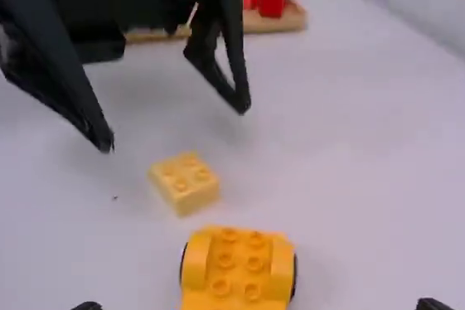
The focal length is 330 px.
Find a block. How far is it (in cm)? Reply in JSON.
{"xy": [184, 179], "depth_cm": 20.8}
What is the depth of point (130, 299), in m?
0.177
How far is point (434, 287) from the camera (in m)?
0.197
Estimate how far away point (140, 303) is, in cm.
17.6
